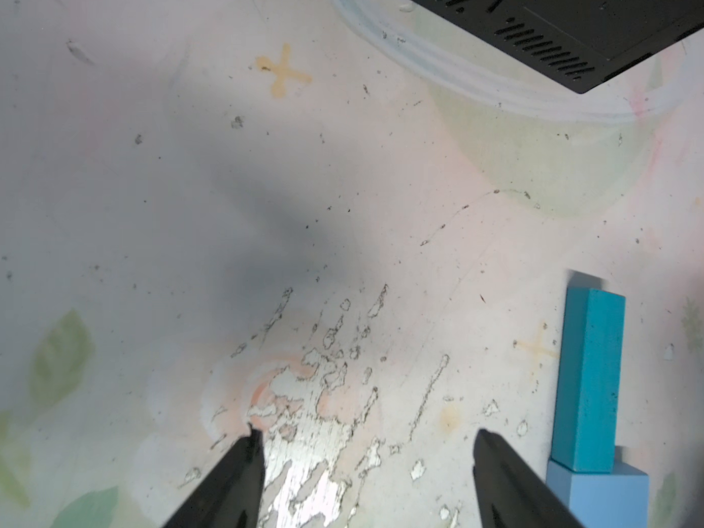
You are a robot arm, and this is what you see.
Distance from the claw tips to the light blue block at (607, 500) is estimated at 16.6 cm.
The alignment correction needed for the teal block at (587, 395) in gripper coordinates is 11.3 cm right and 6.0 cm down.
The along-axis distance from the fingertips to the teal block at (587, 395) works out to 6.2 cm.
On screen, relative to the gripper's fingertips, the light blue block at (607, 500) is lower.
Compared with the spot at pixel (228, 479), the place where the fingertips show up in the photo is higher.
